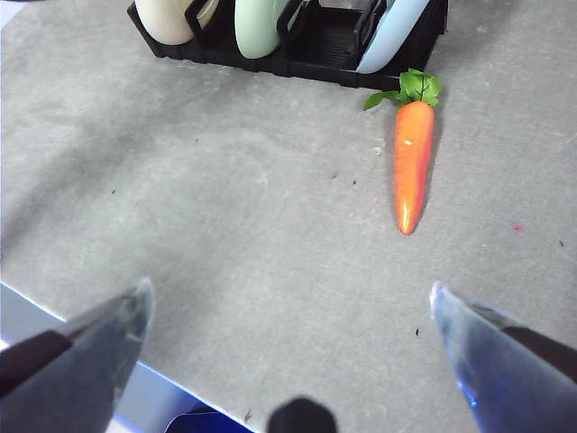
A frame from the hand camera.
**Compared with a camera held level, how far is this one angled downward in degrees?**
59 degrees

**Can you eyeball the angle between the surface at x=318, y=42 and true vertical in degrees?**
86 degrees

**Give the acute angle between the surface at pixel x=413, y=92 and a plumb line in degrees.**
51 degrees

